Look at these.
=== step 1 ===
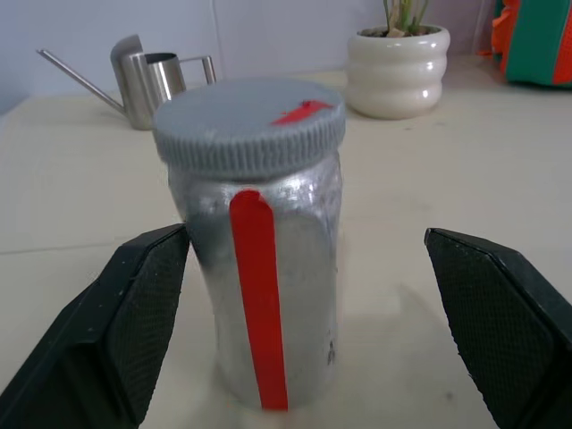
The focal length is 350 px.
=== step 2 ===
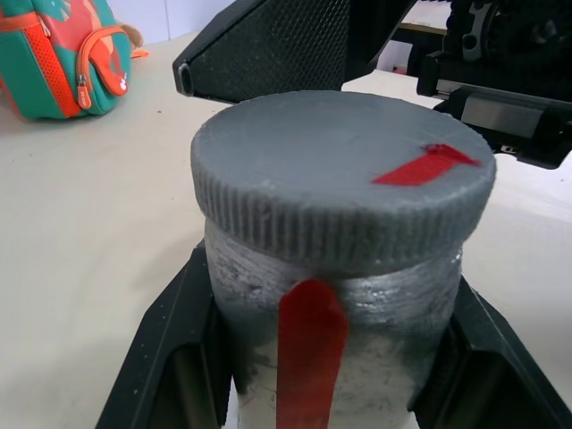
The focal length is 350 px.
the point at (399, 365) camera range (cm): 5.9
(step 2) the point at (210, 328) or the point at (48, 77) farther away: point at (48, 77)
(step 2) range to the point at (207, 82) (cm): 7.1
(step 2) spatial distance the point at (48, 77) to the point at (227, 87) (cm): 43.4
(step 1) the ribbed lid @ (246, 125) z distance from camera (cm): 7.8
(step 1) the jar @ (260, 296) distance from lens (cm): 9.4
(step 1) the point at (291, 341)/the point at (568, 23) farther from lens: point at (568, 23)
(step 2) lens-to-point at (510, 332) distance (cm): 6.1
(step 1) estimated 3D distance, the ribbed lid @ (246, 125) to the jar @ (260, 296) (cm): 4.4
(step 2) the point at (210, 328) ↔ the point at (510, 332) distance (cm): 5.2
